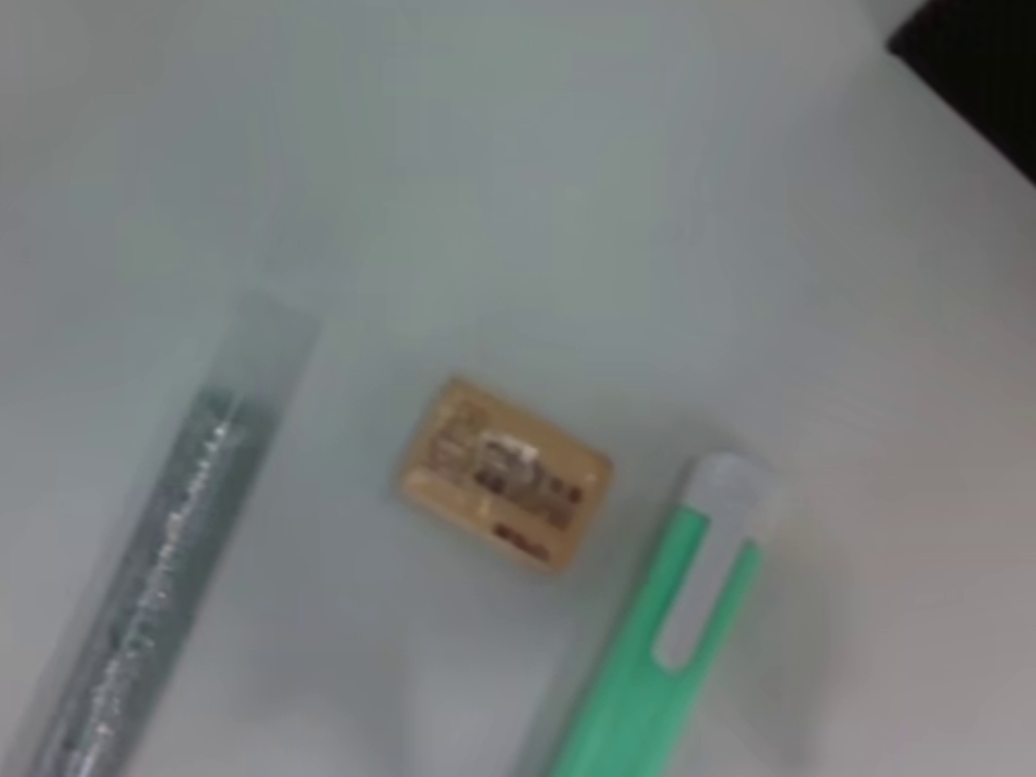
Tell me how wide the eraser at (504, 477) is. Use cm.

2.2

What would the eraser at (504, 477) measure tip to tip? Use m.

0.032

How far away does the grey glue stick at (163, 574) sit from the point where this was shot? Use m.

0.205

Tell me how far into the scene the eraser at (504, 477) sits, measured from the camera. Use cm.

20.5

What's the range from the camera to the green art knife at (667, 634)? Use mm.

200

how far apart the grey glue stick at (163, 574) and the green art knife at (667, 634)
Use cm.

8.2

